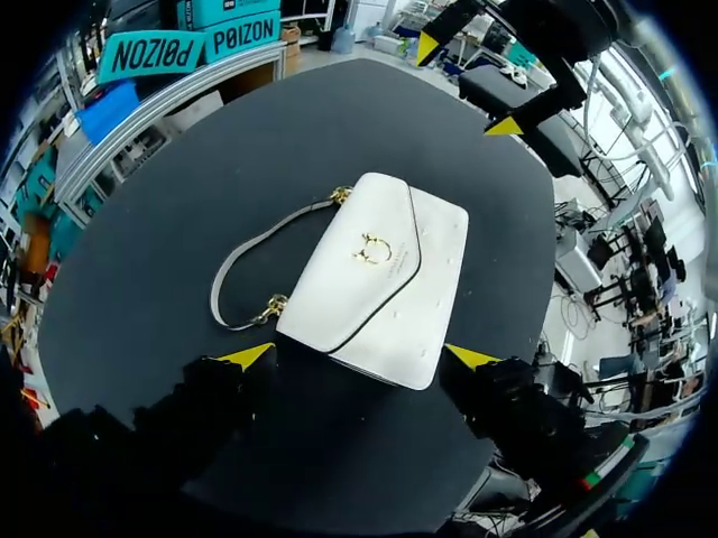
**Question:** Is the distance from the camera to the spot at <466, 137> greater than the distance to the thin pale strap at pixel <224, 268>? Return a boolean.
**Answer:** true

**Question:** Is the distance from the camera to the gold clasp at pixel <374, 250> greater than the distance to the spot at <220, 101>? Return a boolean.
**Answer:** false

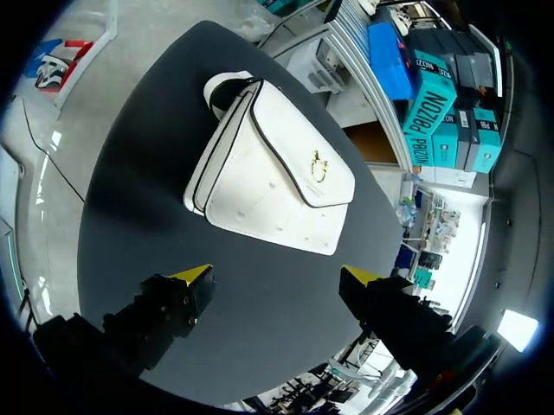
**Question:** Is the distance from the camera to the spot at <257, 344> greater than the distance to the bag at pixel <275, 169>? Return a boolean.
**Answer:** true

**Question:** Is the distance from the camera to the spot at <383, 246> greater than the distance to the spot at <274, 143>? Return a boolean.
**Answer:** true

